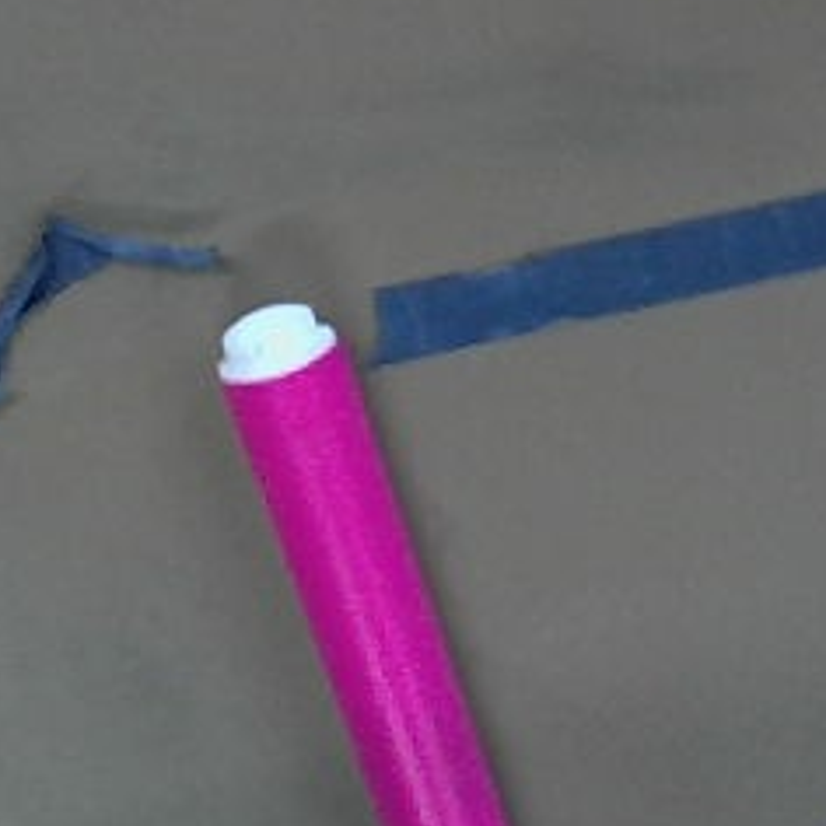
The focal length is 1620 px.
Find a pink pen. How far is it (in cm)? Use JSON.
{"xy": [285, 369], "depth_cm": 19.6}
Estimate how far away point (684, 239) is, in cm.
21.2
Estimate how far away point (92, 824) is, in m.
0.215
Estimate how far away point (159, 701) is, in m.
0.214
